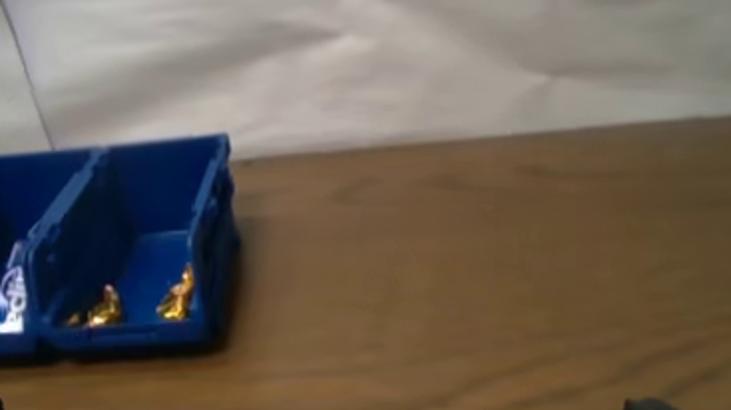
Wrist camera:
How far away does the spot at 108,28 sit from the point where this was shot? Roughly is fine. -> Somewhere near 55cm.
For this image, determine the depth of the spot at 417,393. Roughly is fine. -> 36cm, roughly.
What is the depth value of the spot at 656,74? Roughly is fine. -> Depth: 60cm.
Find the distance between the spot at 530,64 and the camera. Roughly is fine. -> The depth is 59cm.
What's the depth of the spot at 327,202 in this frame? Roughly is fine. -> The spot at 327,202 sits about 54cm away.
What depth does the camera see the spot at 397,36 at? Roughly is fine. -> About 57cm from the camera.
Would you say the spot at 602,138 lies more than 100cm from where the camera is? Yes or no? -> No
